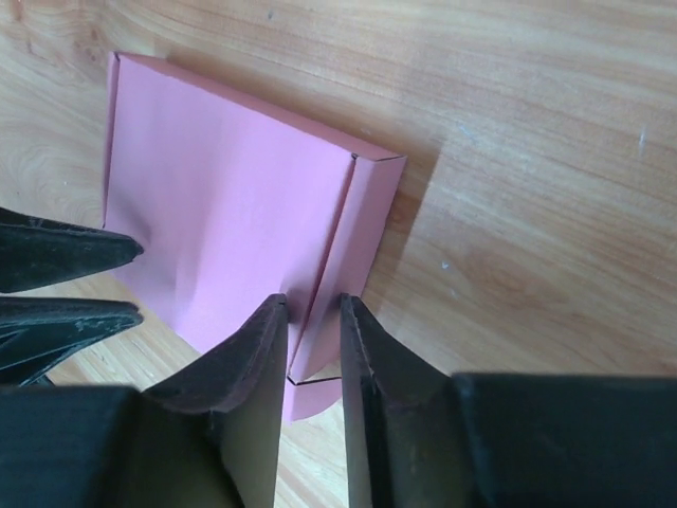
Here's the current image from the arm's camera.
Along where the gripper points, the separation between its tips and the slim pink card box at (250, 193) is 3.0 centimeters.
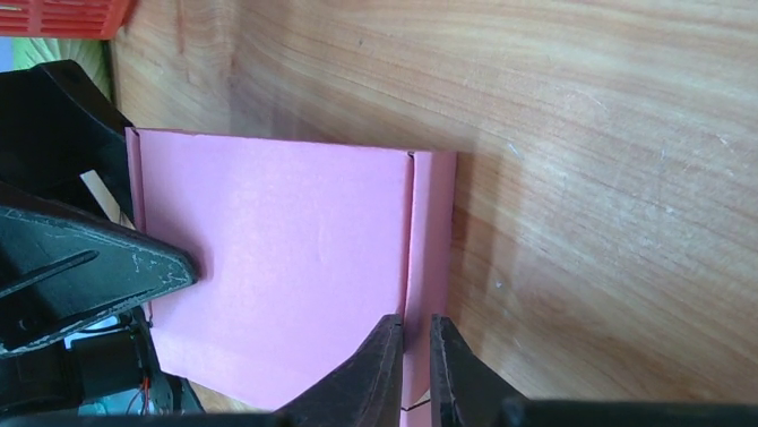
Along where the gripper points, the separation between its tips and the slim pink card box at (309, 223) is 3.1 centimeters.
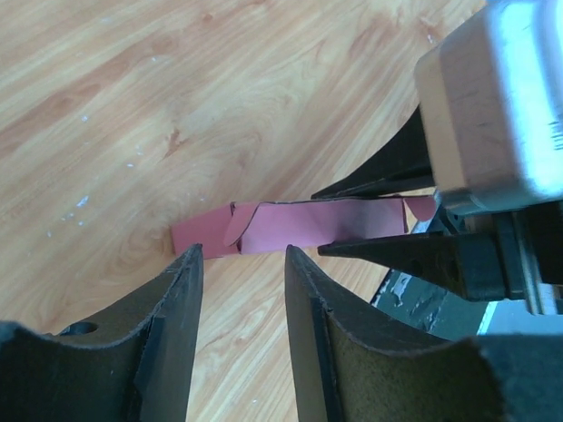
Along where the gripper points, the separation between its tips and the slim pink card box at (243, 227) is 3.0 centimeters.
